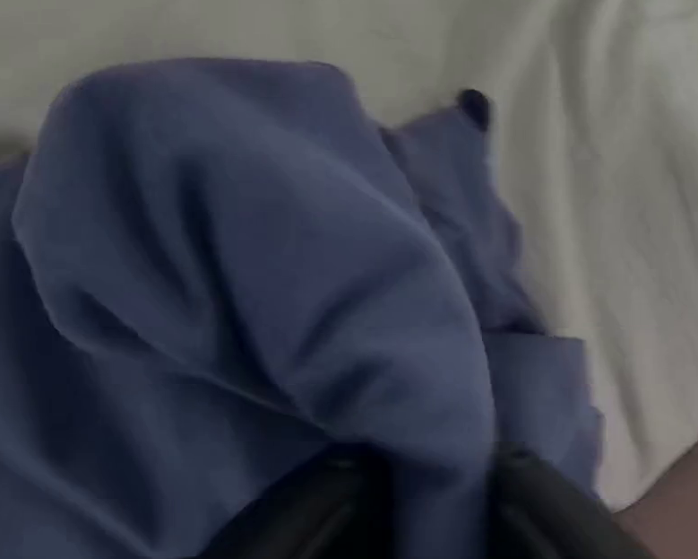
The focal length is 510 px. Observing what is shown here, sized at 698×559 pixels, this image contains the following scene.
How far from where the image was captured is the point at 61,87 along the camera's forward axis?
152 millimetres

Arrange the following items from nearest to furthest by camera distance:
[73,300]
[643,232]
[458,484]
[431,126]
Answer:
1. [458,484]
2. [73,300]
3. [431,126]
4. [643,232]

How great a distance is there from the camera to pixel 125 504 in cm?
14.0

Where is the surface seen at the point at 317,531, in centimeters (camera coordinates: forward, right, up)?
(7.7, -0.6, -4.1)

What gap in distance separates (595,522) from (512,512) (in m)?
0.014

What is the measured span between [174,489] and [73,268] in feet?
0.228

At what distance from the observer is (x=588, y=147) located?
0.631 feet

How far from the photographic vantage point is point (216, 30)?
165 millimetres

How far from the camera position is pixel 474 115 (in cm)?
17.8

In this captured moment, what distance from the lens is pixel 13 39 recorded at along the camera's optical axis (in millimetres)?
148

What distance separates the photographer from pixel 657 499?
0.634 ft

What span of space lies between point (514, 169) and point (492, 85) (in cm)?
3.5

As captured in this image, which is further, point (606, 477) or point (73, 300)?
point (606, 477)

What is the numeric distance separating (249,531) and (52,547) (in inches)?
4.28

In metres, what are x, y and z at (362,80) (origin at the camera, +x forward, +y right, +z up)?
(0.175, 0.003, 0.072)

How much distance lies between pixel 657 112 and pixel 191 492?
0.249m

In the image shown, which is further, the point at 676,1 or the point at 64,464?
the point at 676,1

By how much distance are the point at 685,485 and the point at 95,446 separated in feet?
0.816

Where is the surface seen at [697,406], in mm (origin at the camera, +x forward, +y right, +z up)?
(198, 161, -66)

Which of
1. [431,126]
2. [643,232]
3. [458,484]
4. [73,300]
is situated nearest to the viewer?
[458,484]

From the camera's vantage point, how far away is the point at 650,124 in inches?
7.95

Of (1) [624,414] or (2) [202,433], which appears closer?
(2) [202,433]

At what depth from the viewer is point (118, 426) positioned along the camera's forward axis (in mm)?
147
